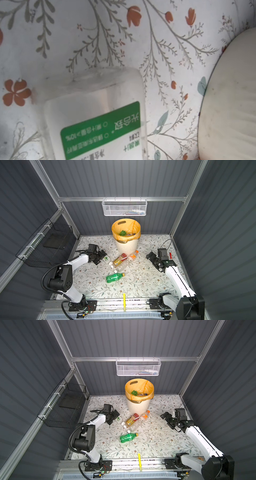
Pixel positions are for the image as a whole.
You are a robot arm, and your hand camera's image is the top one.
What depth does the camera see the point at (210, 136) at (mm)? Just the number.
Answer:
223
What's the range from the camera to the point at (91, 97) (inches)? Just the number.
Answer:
4
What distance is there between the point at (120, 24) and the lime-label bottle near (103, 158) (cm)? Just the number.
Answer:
10
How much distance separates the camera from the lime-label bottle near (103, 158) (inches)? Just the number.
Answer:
4
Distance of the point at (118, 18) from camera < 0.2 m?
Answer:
yes
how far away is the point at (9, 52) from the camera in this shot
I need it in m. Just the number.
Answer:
0.10
